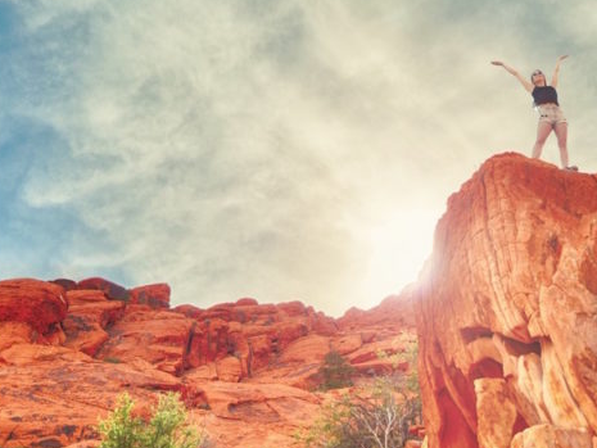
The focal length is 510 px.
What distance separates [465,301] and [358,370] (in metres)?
39.8

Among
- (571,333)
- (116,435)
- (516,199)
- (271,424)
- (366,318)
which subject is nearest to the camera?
(571,333)

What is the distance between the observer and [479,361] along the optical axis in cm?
1348

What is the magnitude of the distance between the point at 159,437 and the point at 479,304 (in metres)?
9.80

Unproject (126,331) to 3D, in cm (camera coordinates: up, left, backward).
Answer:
(-1161, 1740, -5951)

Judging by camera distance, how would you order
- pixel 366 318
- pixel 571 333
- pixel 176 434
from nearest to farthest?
pixel 571 333 < pixel 176 434 < pixel 366 318

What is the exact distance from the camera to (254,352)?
60132 mm

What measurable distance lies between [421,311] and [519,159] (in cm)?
620

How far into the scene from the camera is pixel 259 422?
35059 millimetres

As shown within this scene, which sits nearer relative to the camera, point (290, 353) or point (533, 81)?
point (533, 81)

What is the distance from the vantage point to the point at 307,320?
73.0m

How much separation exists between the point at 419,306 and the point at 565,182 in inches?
260

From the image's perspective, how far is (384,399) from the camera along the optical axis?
74.6 feet

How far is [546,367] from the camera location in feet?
34.1

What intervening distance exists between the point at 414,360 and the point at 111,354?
3544cm

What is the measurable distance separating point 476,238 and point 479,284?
133cm

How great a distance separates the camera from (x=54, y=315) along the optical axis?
56919 mm

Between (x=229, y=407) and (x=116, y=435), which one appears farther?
(x=229, y=407)

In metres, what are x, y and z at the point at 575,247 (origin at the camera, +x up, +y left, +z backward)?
(-0.55, -6.62, -11.03)

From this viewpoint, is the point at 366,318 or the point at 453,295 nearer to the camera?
the point at 453,295

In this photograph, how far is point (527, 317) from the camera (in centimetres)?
1124

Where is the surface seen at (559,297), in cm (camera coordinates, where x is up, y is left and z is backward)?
(-165, -587, -1047)

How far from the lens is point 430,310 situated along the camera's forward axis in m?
16.1
